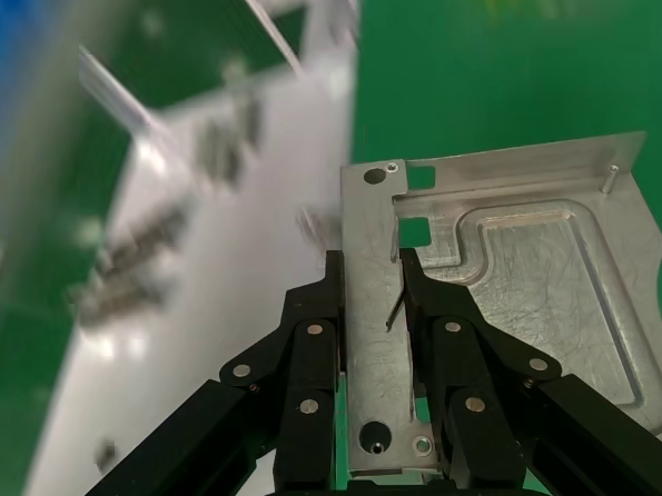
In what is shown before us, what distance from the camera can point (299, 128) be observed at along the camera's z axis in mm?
673

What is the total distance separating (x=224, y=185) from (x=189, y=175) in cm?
7.6

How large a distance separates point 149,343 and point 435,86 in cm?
45.0

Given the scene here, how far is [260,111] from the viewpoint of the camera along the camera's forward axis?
718 millimetres

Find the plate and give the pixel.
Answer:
[532, 285]

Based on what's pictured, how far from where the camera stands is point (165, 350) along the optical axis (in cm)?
59.0

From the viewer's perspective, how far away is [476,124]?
1.396ft

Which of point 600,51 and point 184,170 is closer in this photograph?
point 600,51

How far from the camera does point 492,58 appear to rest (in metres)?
0.454

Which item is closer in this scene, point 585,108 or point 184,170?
point 585,108

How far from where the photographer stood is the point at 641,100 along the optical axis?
37.1 cm

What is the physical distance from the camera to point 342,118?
645mm

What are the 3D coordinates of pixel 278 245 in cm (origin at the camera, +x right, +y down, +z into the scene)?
(-6.2, -0.3, 58.3)

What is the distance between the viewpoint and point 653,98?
0.367 m

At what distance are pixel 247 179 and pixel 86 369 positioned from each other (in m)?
0.323

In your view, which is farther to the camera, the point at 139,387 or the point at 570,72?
the point at 139,387

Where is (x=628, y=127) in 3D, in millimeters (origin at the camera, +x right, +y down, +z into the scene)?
(227, -92, 365)

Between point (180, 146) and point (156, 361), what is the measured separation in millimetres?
346
